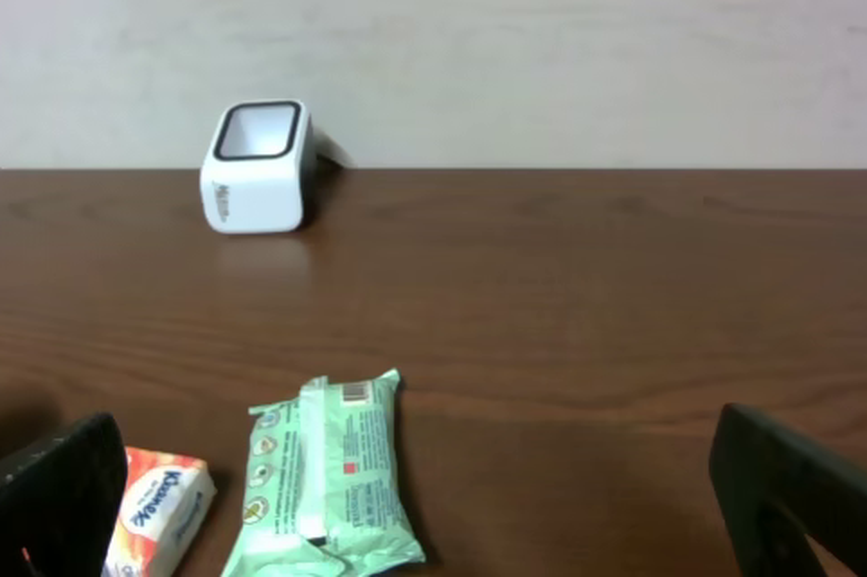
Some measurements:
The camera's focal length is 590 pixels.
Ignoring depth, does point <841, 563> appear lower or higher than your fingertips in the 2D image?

lower

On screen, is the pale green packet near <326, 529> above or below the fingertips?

below

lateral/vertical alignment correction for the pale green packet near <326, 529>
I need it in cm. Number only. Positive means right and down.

[-3.4, 12.9]

